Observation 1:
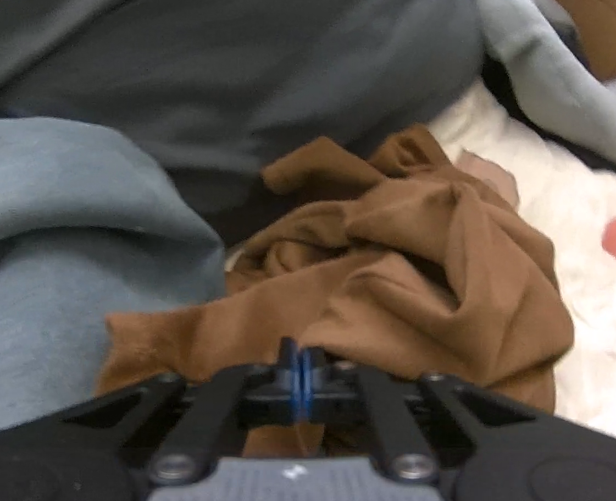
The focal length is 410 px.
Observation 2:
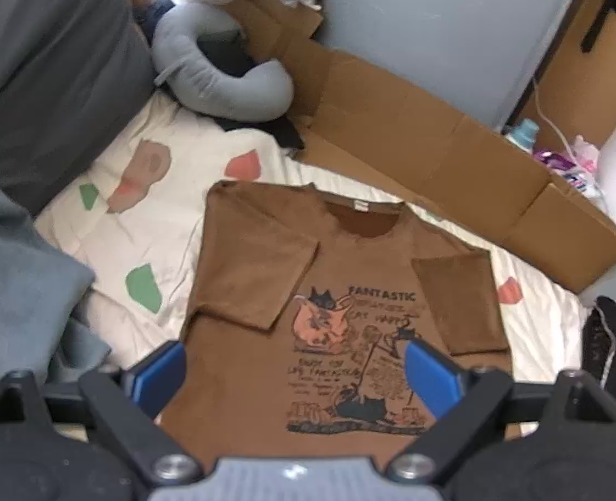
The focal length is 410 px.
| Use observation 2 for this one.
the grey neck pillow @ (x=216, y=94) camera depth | 65.9 cm |
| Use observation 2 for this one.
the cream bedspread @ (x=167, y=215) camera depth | 62.7 cm |
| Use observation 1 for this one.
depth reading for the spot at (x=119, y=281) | 17.0 cm |
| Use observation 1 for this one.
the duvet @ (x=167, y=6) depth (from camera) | 20.4 cm |
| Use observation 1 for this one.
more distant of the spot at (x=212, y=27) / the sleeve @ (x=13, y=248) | the spot at (x=212, y=27) |
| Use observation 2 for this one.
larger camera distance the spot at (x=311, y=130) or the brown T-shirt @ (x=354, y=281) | the spot at (x=311, y=130) |
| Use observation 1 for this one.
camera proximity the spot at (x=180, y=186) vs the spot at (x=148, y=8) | the spot at (x=148, y=8) |
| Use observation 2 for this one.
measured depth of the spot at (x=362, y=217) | 73.1 cm |
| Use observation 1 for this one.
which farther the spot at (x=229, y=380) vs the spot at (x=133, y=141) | the spot at (x=133, y=141) |
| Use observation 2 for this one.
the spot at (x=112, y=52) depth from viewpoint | 55.2 cm |
